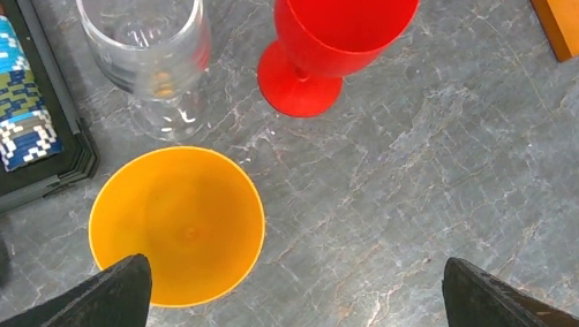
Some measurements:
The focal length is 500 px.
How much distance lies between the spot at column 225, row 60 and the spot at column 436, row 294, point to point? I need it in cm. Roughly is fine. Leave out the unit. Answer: 27
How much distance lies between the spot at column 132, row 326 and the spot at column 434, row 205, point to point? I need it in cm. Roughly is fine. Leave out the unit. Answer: 36
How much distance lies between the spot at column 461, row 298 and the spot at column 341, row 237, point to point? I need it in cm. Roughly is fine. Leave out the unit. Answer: 30
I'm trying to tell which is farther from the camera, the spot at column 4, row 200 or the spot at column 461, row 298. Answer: spot at column 4, row 200
